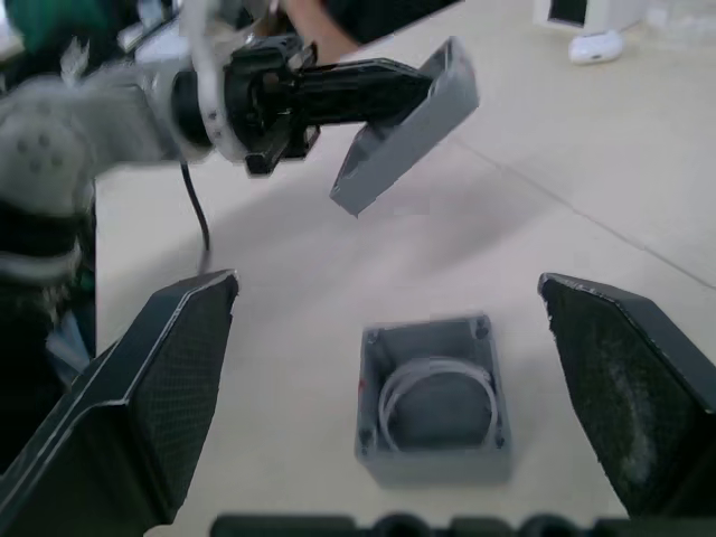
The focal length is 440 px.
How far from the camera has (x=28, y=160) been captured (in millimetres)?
241

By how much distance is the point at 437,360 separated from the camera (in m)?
0.233

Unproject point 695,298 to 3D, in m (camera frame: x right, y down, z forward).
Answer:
(0.193, 0.019, 0.248)

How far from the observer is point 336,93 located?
233 millimetres

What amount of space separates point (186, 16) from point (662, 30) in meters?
0.502

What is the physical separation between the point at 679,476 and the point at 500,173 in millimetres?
352

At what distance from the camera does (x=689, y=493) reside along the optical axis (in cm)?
6.0

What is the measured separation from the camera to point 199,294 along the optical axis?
0.264ft

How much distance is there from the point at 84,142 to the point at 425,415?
24.7 cm

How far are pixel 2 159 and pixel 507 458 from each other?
0.301m

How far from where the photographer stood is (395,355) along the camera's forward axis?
25.2 centimetres

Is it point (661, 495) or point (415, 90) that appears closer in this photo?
point (661, 495)

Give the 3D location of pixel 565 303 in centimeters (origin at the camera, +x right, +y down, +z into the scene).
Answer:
(4.4, 0.8, 9.3)

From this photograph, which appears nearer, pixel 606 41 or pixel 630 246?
pixel 630 246

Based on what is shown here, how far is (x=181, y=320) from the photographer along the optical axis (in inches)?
2.85

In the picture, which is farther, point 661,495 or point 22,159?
point 22,159

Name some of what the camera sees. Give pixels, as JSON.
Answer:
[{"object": "white wire coil", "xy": [436, 394]}]

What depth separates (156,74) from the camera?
247 millimetres
